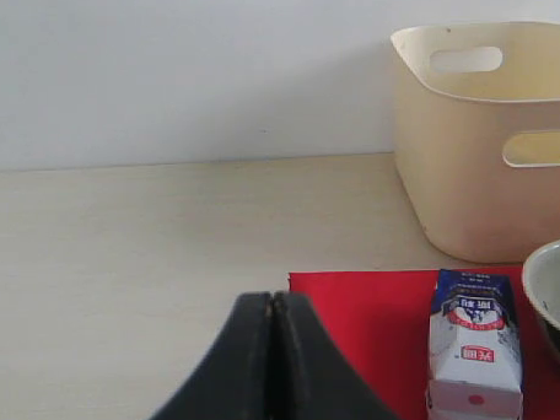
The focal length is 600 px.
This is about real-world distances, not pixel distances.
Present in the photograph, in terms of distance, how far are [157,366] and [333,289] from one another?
5.72 inches

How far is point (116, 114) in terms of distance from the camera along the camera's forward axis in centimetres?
68.4

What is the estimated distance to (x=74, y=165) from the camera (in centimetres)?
71.4

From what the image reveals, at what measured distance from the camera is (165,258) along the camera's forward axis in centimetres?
53.8

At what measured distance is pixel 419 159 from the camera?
549 millimetres

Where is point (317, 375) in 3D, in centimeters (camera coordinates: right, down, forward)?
(0.5, 2.3, 8.7)

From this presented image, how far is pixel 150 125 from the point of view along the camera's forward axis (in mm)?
693

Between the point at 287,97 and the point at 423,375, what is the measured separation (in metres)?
0.379

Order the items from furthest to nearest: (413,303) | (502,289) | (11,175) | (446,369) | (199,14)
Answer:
(11,175) > (199,14) > (413,303) > (502,289) > (446,369)

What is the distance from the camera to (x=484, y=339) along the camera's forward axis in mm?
351

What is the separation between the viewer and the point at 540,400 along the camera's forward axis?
14.62 inches

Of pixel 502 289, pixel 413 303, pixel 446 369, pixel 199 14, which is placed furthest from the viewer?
pixel 199 14

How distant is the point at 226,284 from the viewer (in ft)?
1.637

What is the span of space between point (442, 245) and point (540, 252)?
12.1 centimetres

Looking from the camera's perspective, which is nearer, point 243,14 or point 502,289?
point 502,289

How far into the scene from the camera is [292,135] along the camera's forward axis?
707 mm

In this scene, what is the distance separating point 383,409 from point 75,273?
0.485 m

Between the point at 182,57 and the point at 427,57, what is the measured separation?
27.2 centimetres

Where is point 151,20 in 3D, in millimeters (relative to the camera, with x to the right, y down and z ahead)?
(-136, -202, 632)

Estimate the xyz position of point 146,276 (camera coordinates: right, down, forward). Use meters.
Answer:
(-0.113, 0.056, 0.514)

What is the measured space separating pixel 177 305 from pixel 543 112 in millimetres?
313

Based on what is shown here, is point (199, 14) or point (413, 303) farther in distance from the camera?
point (199, 14)

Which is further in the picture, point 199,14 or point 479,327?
point 199,14
